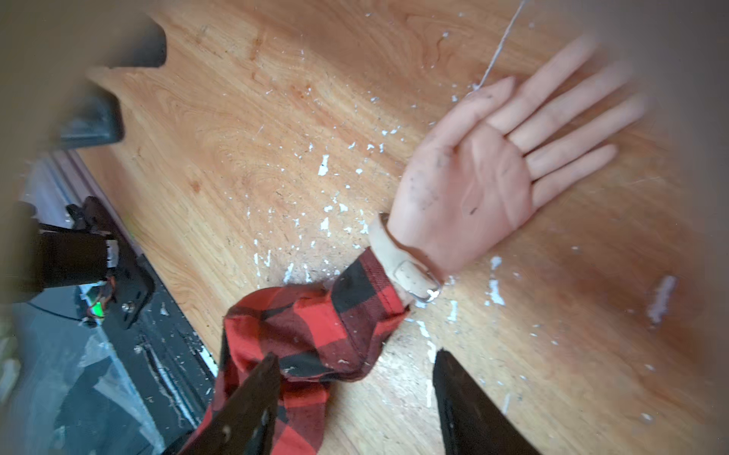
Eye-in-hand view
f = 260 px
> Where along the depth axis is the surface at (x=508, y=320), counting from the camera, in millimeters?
Roughly 184 millimeters from the viewpoint.
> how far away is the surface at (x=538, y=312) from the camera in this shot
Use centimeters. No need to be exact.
Somewhere near 18 centimeters.
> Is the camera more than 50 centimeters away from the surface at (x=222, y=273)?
No
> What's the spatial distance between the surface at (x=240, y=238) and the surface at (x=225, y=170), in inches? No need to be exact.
Around 3 inches, point to point.
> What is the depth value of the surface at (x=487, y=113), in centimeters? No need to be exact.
Roughly 17 centimeters.
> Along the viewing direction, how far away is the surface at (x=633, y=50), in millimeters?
The camera is 171 millimeters from the surface at (x=633, y=50).
